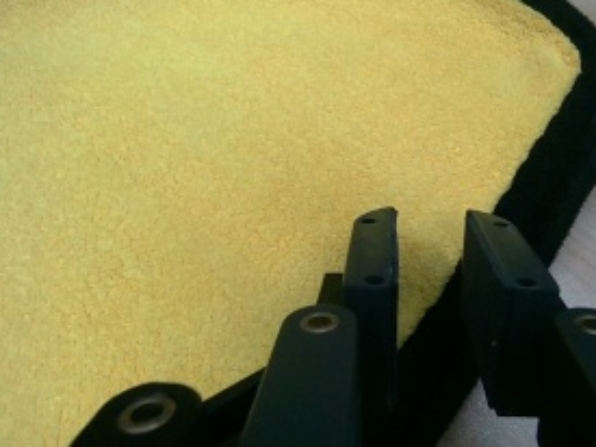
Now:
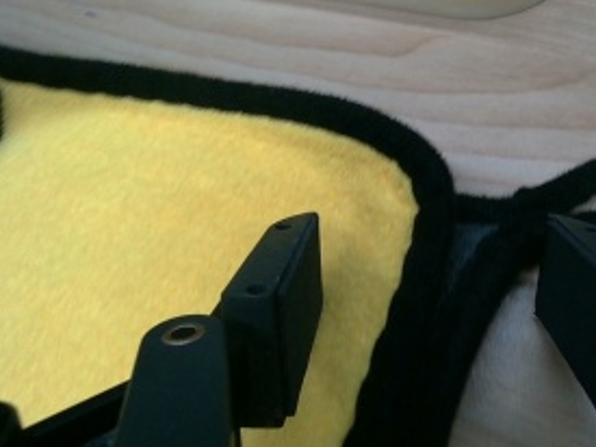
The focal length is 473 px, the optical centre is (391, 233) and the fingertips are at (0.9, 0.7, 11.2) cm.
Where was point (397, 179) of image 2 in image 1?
[568, 48]
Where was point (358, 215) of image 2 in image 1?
[527, 65]
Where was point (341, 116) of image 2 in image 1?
out of view
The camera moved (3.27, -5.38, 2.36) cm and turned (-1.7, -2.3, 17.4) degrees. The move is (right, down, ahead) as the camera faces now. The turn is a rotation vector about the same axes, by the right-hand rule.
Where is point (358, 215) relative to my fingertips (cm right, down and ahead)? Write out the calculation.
In image 1: (527, 65)
Lens distortion: small
Corrected for the turn = (527, 65) rotated by (1.7, 2.3, -17.4) degrees = (489, 11)
Disparity in y = 11 − 215 = -204 px
Pixels from centre = 11 − 233 = -222 px
Depth = (focal length × move down − pixels from centre × move ahead) / disparity = (473 × (-5.38) − (-222) × 2.36) / (-204) = (-2544.74 − (-523.92)) / (-204) = -2020.82 / (-204) = 9.9 cm
Right of the camera = (x − centre x) × depth / focal length = (358 − 391) × 9.9 / 473 = -0.7 cm
Down from the camera = (y − centre y) × depth / focal length = (215 − 233) × 9.9 / 473 = -0.4 cm
Offset = (right, down, depth) − fingertips = (-0.7, -0.4, 9.9) − (0.9, 0.7, 11.2) = (-1.6, -1.1, -1.3) cm
If I closed now, would that point be between the fingertips? maybe
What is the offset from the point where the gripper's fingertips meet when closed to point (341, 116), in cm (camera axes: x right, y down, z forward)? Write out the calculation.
In image 1: out of view, so can't triangulate
Depth by eye ≈ 11.8 cm
Right of the camera = (x − centre x) × depth / focal length = (341 − 391) × 11.8 / 473 = -1.2 cm
Down from the camera = (y − centre y) × depth / focal length = (116 − 233) × 11.8 / 473 = -2.9 cm
Offset = (right, down, depth) − fingertips = (-1.2, -2.9, 11.8) − (0.9, 0.7, 11.2) = (-2.1, -3.6, 0.6) cm
If I closed now, would that point be between the fingertips? no
